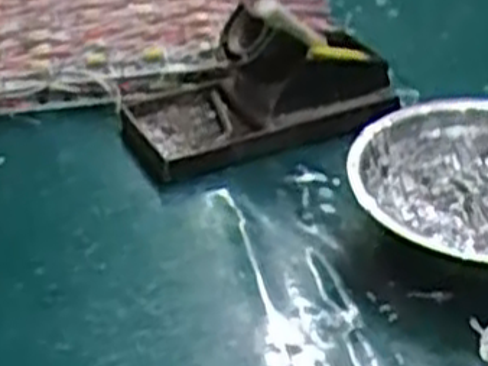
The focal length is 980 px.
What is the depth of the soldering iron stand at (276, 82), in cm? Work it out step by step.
Edge pixels: (121, 137), (386, 62)
True size ~ 15.0 cm
Size in pixels = sqrt((386 - 121)**2 + (137 - 62)**2) = 275 px
Distance from the camera = focal length * true size / size in pixels = 980 * 15.0 / 275 = 53.5 cm
